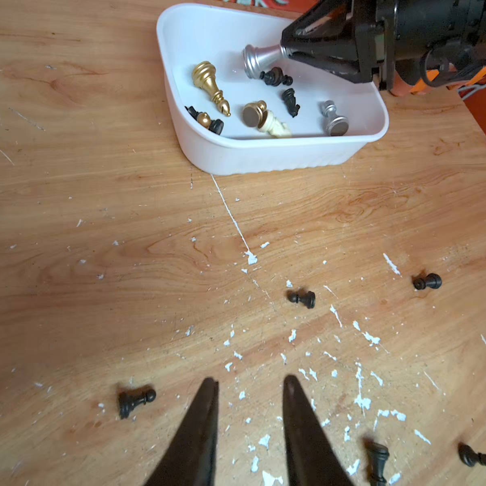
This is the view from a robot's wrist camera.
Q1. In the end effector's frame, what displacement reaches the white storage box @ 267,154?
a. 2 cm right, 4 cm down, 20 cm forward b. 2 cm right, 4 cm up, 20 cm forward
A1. b

